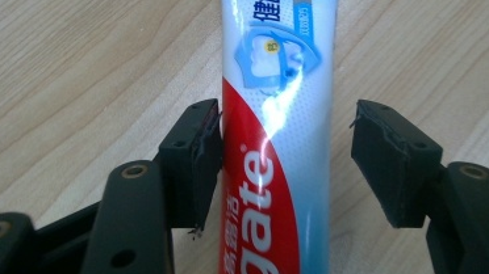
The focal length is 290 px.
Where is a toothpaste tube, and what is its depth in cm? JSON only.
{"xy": [280, 0], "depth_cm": 11.2}
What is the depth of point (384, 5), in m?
0.138
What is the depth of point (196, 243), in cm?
11.8
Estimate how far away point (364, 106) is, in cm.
9.6
